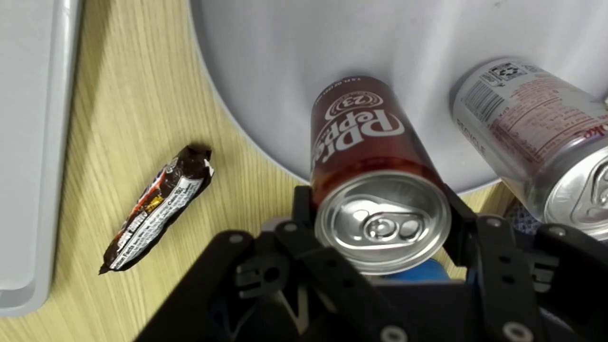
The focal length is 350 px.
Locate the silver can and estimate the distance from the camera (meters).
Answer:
[536,124], 0.158 meters

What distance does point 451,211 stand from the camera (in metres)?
0.138

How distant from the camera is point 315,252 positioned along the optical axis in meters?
0.098

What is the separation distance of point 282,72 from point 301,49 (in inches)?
0.74

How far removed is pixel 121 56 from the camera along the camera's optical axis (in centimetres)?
22.0

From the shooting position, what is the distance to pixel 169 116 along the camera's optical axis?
24.1 centimetres

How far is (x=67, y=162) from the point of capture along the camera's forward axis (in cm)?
26.0

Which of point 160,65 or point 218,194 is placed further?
point 218,194

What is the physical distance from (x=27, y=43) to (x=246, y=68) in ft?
0.443

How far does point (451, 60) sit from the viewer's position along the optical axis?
218 mm

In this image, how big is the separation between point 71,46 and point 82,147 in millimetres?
82

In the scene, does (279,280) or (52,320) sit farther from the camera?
(52,320)

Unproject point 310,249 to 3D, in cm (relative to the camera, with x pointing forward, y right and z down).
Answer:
(10.5, 0.1, 2.5)

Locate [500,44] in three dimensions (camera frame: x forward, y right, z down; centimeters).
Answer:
(21.3, 11.9, -7.5)

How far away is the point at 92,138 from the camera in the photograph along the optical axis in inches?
9.84

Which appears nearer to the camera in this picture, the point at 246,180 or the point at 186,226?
the point at 246,180

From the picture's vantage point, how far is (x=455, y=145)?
9.75 inches

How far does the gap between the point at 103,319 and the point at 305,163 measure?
0.282 meters
